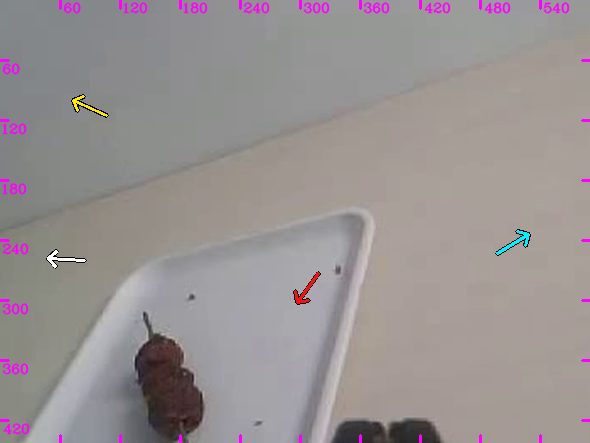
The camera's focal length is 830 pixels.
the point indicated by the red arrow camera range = 49 cm.
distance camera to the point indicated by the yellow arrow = 70 cm.
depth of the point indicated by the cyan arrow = 45 cm.
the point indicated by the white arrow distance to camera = 70 cm.
